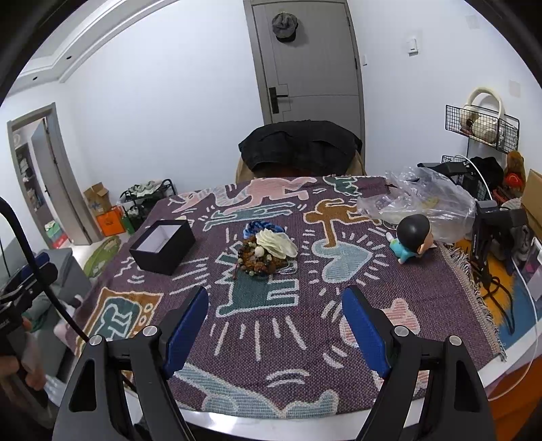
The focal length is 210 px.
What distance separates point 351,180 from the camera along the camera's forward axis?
23.16 inches

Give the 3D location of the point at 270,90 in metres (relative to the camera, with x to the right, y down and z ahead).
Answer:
(-0.028, -1.180, 1.429)

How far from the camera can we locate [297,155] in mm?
790

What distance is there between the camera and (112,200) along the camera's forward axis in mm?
2034

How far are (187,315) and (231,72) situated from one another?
1.886 meters

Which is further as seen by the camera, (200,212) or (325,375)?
(200,212)

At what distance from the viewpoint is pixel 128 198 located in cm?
175.3

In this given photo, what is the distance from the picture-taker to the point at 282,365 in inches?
8.64

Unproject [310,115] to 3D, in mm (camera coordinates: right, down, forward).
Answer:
(305, -1001, 1556)

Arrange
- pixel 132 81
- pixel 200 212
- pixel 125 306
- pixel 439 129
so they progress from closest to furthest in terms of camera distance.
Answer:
pixel 125 306 < pixel 200 212 < pixel 439 129 < pixel 132 81

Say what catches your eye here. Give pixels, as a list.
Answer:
- open black box (163, 246)
- crumpled clear plastic bag (427, 202)

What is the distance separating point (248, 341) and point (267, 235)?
0.180 meters

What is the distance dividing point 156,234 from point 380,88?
1.586 meters

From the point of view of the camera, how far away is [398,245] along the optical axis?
324mm

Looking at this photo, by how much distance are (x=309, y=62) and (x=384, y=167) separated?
1.054 metres

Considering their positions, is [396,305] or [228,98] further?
[228,98]

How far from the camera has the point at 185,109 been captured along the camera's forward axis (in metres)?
1.508

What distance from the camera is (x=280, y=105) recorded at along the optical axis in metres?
1.510
